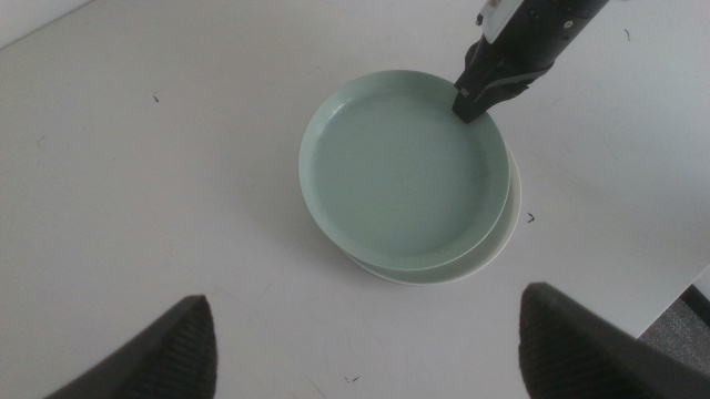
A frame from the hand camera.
Q: How far must the fingertips go to be at the mint bowl seen at (395, 166)? Roughly is fine.
A: 326 mm
Q: Lateral shift needed to align the end effector with the white bowl seen at (507, 222)? Roughly is fine.
A: Right by 128 mm
